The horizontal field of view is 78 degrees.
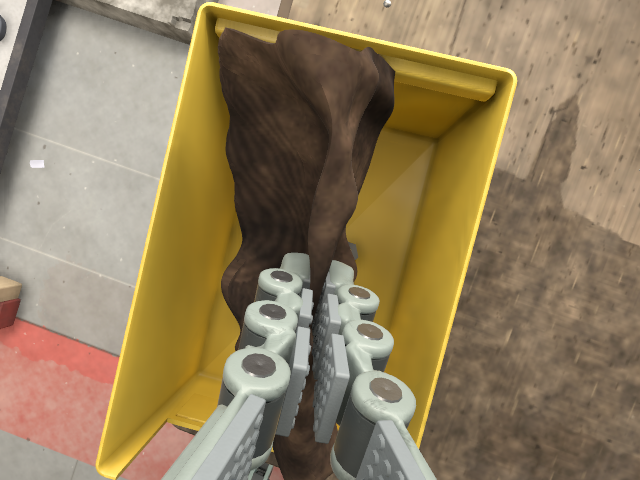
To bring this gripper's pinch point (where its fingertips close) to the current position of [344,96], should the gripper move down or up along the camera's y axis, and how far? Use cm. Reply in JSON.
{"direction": "up", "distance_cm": 6.6}

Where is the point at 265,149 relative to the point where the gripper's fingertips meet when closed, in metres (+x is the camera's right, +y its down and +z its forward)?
(-0.020, -0.060, 0.012)

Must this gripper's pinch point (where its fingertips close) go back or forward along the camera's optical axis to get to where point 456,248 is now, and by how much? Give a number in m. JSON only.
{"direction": "forward", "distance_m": 0.045}

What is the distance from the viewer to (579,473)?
11.90 inches

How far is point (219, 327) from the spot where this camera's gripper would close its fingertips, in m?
0.187

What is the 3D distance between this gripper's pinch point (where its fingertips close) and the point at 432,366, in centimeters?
7.6

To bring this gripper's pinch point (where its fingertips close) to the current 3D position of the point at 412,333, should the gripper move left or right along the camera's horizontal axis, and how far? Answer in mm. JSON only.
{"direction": "right", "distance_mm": 58}

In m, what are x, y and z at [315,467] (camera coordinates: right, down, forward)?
(-0.002, 0.099, 0.172)

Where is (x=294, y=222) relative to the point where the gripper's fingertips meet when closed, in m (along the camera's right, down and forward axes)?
(-0.008, -0.031, 0.023)

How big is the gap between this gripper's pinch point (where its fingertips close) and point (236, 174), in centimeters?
6.5

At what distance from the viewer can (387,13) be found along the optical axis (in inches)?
11.79

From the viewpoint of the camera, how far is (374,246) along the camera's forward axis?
0.302 m

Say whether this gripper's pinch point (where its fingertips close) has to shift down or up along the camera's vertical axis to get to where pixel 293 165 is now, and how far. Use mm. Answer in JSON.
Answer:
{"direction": "up", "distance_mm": 53}

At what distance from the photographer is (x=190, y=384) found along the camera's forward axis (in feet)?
0.971

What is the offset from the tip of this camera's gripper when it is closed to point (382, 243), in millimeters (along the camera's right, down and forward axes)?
(51, -20, 154)

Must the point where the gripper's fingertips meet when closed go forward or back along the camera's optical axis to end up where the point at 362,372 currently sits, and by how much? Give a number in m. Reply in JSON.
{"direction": "back", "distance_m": 0.049}

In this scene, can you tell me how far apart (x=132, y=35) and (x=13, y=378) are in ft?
3.080

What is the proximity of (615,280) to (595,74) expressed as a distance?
0.506 feet

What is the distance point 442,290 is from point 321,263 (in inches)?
3.64

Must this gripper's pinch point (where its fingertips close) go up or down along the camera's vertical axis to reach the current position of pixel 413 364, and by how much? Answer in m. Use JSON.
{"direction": "down", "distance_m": 0.046}
